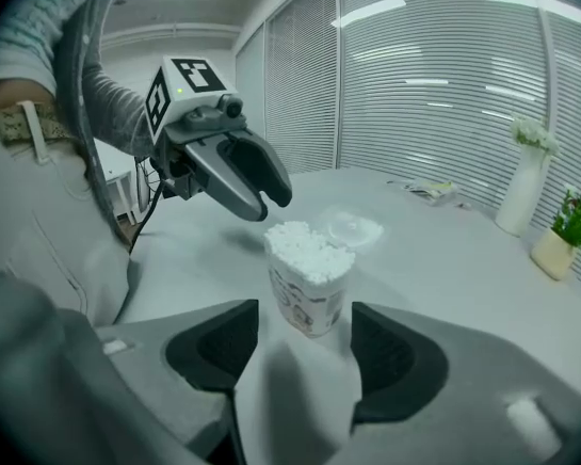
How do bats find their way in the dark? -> Many bats use echolocation, making calls and listening for the echoes.
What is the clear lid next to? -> The clear lid is on the table next to the container of cotton swabs.
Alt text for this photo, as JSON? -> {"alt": "A gripper facing a tub of white cotton swabs on a white table, with a second gripper reaching in from the left"}
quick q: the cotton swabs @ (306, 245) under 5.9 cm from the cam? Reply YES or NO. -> NO
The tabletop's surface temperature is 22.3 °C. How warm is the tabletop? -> 22.3 °C
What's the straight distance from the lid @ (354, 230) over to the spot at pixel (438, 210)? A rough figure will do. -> Approx. 29 cm
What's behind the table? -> Windows or panels covered with horizontal blinds are behind the table.
